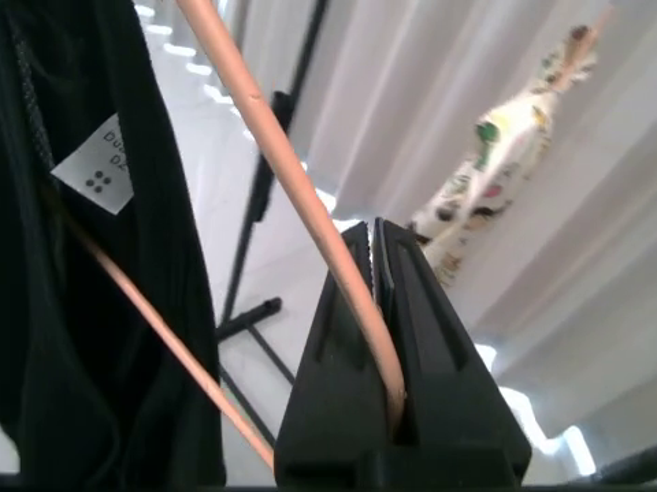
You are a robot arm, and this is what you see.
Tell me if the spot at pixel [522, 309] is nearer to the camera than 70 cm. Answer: No
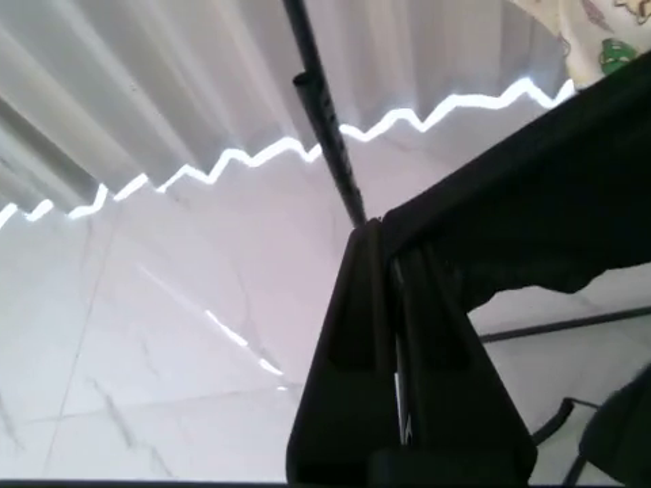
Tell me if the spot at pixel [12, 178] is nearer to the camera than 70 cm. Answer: No
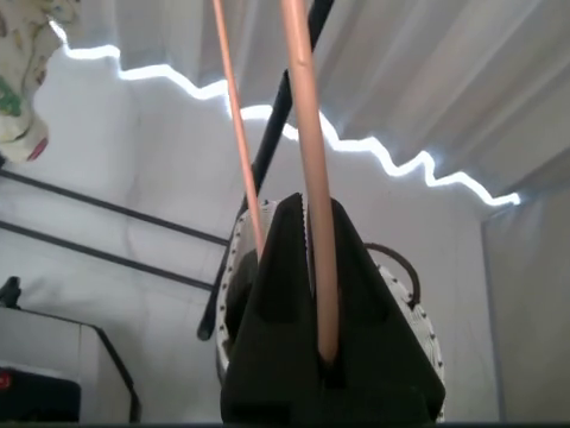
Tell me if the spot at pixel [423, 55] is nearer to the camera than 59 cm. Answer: No
